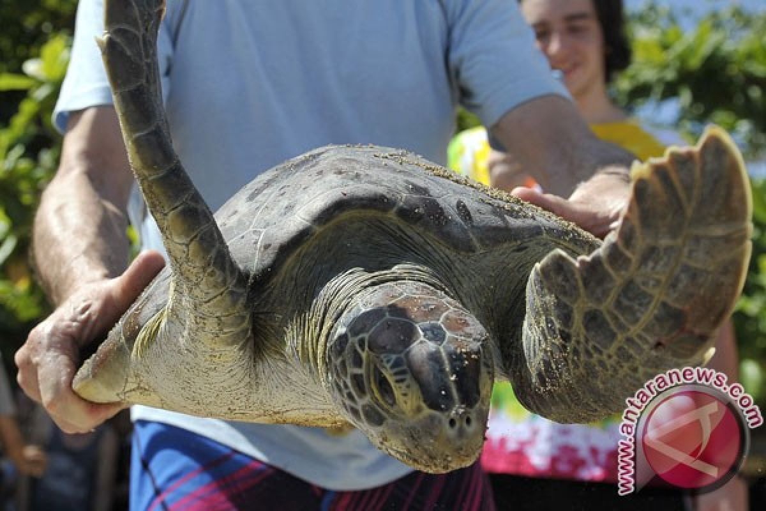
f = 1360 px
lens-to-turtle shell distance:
1.41 metres.
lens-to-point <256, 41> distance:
1.78 metres.
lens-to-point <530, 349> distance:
1.32 metres.
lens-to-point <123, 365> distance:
1.45 metres.
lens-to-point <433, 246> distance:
1.41 metres.
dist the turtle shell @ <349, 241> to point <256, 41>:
0.47 metres.
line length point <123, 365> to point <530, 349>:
0.44 metres.
